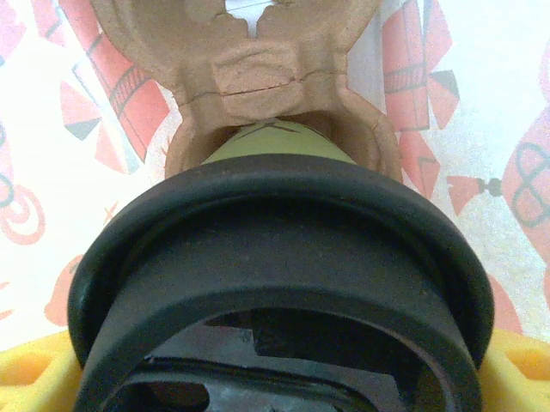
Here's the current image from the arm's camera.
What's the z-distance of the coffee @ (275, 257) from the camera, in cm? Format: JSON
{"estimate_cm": 5.4}
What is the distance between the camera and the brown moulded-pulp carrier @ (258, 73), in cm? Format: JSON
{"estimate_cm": 14.1}
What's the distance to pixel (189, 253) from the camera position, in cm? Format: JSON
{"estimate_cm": 6.0}
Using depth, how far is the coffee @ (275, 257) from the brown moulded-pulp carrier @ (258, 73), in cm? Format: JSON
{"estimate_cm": 10.8}
